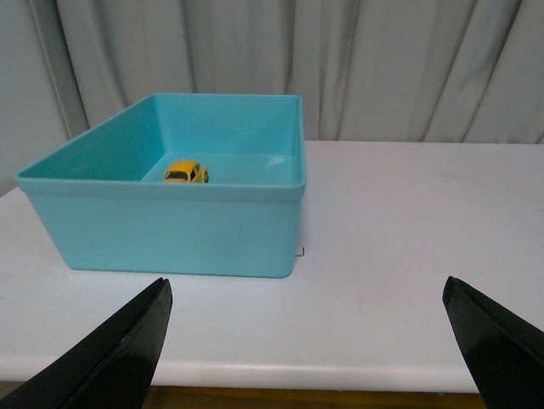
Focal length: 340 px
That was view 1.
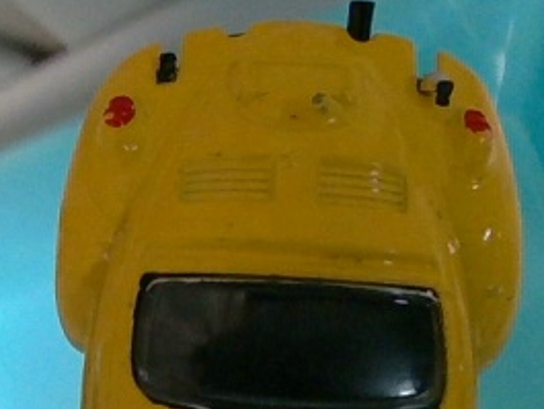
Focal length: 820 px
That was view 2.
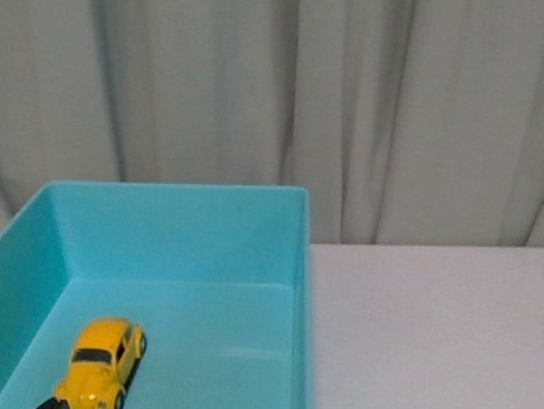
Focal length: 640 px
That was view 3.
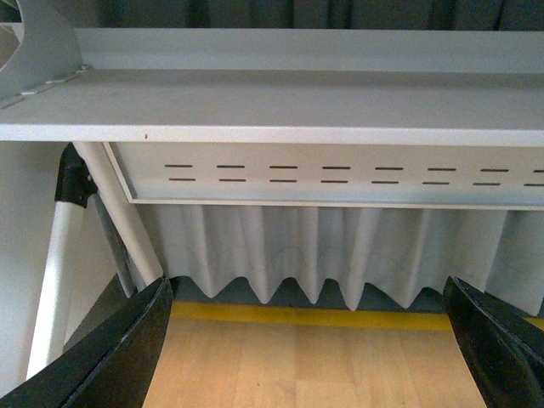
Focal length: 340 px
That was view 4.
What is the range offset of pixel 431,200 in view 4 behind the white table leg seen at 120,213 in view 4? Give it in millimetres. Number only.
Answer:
85
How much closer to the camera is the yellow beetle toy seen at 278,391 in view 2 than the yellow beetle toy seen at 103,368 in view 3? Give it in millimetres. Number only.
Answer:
354
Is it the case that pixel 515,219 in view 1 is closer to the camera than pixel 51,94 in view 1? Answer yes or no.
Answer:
Yes.
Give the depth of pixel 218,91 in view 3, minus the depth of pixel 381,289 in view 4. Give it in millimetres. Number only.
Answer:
-235
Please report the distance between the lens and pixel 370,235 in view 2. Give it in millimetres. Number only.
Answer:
72
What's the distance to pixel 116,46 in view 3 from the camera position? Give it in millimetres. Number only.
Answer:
599
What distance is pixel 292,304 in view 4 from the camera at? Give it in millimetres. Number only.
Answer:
814
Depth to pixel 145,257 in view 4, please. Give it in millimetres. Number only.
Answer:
623
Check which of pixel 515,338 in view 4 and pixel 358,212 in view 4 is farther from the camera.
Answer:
pixel 358,212 in view 4
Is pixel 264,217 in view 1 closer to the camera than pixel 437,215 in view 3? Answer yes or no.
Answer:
Yes.
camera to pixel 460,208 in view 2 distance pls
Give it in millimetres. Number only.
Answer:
80
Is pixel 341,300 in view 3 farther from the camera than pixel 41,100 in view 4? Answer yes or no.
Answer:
Yes.
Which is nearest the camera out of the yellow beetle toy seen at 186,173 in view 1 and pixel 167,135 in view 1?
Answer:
yellow beetle toy seen at 186,173 in view 1
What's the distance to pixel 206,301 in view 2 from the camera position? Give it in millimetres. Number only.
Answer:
70
